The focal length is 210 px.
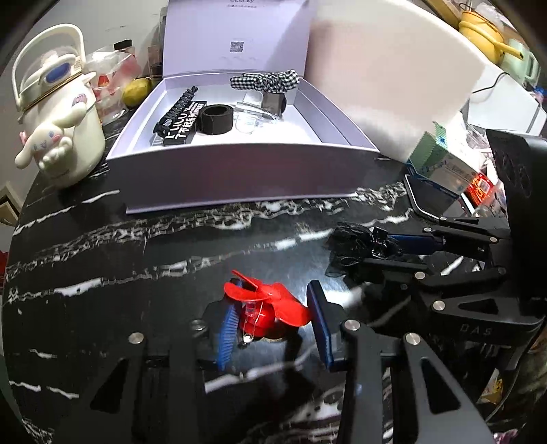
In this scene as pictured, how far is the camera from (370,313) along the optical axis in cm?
13.4

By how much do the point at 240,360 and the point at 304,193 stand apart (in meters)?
0.14

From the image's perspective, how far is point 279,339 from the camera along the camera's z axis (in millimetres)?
117

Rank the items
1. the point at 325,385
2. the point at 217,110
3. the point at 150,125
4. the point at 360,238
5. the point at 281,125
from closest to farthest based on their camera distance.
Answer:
the point at 325,385 → the point at 360,238 → the point at 150,125 → the point at 217,110 → the point at 281,125

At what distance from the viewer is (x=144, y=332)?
10.3cm

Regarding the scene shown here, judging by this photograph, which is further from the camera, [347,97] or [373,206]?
[347,97]

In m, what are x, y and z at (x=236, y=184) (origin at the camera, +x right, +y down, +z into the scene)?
(-0.028, -0.036, 0.158)

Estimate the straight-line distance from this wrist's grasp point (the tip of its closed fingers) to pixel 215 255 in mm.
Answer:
45

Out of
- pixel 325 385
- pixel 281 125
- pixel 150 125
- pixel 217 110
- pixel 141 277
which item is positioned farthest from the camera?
pixel 281 125

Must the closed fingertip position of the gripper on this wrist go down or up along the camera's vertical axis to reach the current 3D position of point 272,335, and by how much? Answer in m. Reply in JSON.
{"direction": "down", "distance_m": 0.029}

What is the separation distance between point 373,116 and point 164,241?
296 millimetres

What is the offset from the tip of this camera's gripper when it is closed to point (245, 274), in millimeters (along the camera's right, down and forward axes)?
(-18, -5, 8)

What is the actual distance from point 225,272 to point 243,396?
0.270ft

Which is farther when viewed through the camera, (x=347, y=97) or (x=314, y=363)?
(x=347, y=97)

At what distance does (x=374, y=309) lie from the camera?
5.36 inches

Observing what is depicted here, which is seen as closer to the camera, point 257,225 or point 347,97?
point 257,225

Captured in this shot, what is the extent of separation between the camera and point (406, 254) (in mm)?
152

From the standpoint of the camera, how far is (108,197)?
15.6 centimetres

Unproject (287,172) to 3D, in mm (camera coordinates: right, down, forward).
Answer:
(12, -46, 159)

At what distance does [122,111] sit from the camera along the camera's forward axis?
249mm

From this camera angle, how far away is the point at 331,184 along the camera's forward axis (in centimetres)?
18.2

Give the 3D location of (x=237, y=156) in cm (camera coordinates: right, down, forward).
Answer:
(-2.4, -5.1, 13.6)

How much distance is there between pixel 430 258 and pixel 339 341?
0.17m

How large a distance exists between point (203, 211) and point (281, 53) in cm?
27.4

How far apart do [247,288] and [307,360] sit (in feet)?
0.20

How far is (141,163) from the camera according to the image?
0.12 metres

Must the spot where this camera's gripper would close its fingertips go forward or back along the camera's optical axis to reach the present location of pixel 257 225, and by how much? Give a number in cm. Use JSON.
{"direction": "forward", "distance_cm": 3.3}
